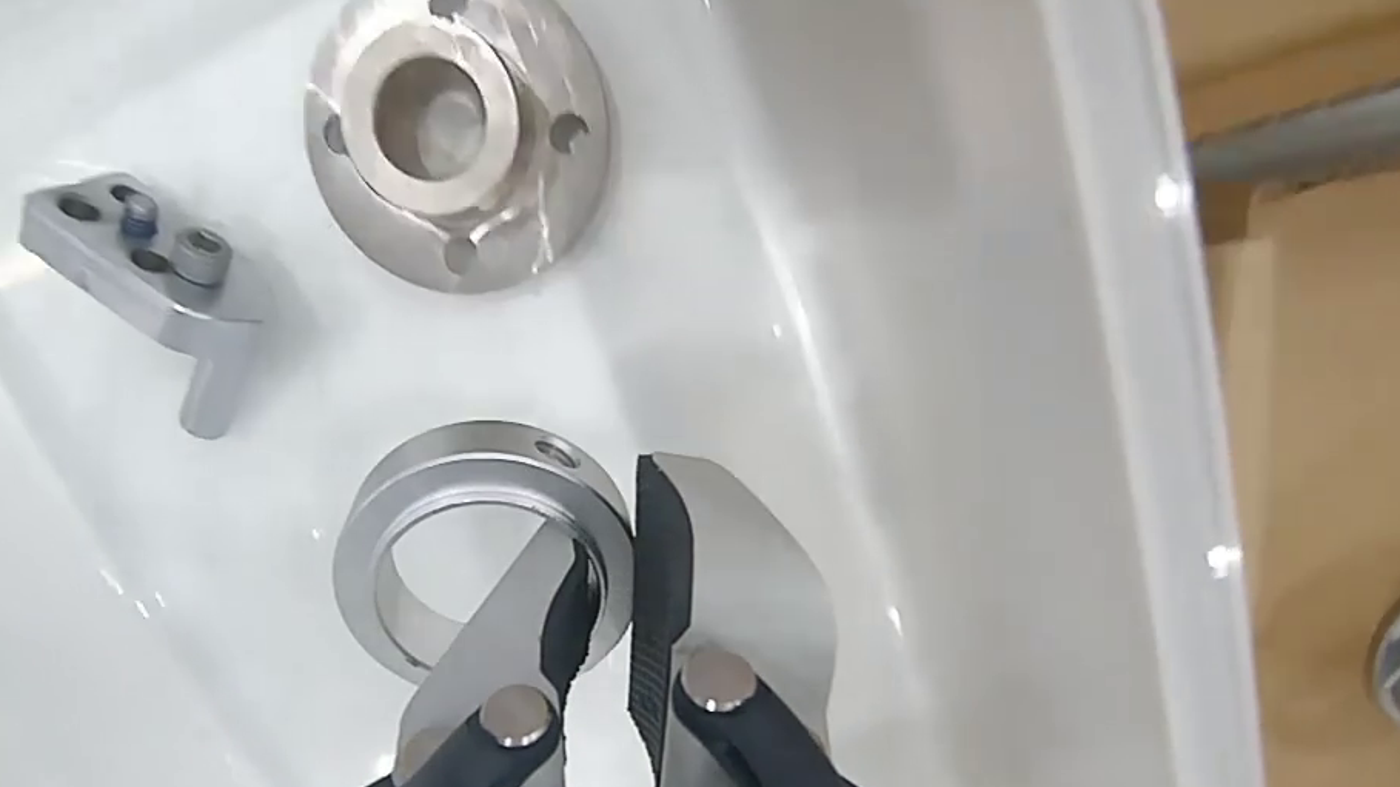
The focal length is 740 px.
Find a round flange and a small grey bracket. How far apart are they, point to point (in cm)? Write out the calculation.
Round flange: pixel (353, 159), depth ≈ 13.5 cm
Small grey bracket: pixel (139, 267), depth ≈ 13.7 cm
Difference in the image plane ≈ 4.6 cm
Depth difference = 13.7 - 13.5 = 0.2 cm
Total distance = √(difference in the image plane² + depth difference²) = √(4.6² + 0.2²) = 4.6 cm
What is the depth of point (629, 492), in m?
0.169
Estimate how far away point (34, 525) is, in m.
0.176
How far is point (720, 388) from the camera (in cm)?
16.2
